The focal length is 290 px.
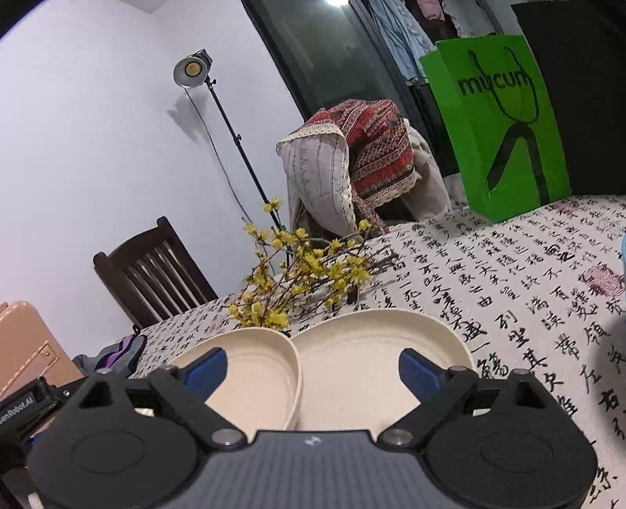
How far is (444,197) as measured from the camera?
0.974 metres

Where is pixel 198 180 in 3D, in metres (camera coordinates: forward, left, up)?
(1.407, 0.621, 0.547)

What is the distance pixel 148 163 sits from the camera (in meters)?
1.033

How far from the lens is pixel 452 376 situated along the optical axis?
8.8 cm

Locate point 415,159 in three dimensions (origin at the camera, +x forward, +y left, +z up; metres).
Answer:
(0.868, -0.338, 0.409)

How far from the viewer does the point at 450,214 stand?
18.02 inches

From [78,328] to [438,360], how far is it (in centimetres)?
79.4

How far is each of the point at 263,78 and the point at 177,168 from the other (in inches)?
30.55

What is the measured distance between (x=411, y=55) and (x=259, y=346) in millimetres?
2534

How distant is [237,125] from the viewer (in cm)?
145.3

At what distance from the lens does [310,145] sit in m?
0.849

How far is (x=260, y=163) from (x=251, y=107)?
0.364 metres

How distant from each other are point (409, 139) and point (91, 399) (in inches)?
39.40

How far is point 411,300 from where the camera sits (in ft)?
0.989

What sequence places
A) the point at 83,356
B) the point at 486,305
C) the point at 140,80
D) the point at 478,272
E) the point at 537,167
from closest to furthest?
the point at 486,305
the point at 478,272
the point at 537,167
the point at 83,356
the point at 140,80

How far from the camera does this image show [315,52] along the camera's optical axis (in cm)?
142.6

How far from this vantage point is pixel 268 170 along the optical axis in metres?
1.573

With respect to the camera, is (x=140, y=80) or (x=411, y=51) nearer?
(x=140, y=80)

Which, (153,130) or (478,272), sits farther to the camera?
(153,130)

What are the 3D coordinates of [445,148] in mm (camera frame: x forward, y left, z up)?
(2173, -1151, 1173)

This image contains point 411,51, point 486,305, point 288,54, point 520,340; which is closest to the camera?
point 520,340

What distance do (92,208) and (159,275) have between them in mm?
334

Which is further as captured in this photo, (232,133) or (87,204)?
(232,133)
